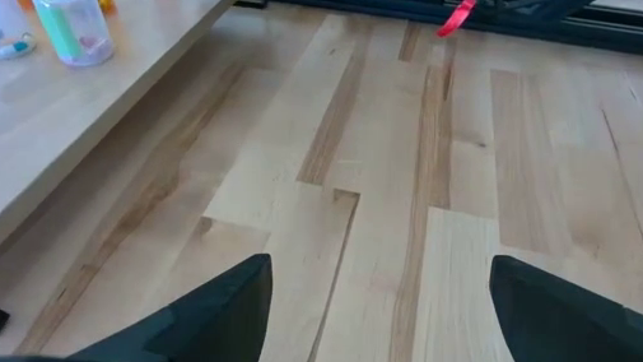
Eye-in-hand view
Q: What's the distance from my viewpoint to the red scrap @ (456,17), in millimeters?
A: 424 millimeters, roughly.
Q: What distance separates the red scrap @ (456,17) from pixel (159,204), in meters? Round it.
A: Just about 0.34 meters.
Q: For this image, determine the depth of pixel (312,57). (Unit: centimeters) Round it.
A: Around 39 centimeters.
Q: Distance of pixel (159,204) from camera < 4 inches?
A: no
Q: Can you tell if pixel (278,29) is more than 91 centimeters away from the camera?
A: no
